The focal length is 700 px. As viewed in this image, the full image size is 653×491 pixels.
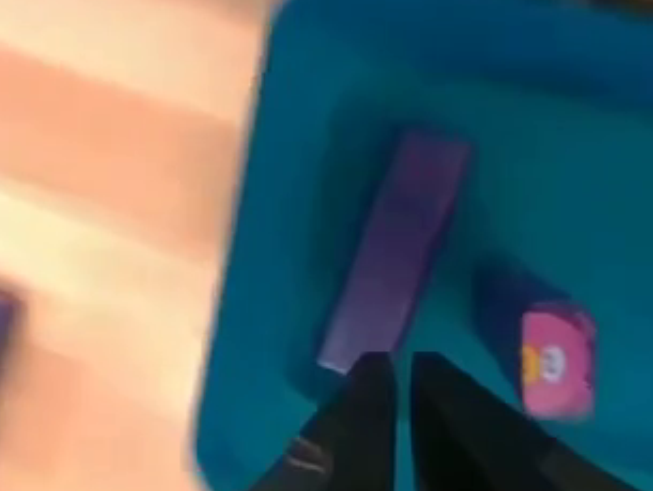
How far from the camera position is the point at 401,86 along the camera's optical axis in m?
0.21

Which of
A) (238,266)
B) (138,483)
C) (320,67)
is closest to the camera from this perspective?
(238,266)

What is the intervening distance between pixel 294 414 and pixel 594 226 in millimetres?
108

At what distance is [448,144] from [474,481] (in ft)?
0.46

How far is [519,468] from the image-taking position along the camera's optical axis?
0.225ft

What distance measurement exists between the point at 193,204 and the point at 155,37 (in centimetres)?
5.2

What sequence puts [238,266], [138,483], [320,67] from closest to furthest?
[238,266] < [320,67] < [138,483]

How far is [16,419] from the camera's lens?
231 millimetres

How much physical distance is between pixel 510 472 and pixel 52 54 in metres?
0.20

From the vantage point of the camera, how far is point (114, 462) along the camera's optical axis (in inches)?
9.06

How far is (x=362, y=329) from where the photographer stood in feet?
0.67

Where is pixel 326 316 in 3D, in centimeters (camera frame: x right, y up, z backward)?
(0.0, -2.2, -21.6)

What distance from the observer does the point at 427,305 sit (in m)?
0.22

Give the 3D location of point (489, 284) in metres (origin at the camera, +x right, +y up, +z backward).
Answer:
(0.047, -0.011, -0.199)

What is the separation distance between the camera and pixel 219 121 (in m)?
0.22

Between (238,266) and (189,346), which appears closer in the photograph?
(238,266)

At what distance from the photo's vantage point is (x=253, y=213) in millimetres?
163

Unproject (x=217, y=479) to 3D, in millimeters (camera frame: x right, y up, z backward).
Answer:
(-25, -54, -161)

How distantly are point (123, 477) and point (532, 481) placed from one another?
7.64 inches

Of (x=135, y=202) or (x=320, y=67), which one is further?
(x=135, y=202)

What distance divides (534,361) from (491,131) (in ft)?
0.31

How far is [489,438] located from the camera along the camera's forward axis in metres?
0.07
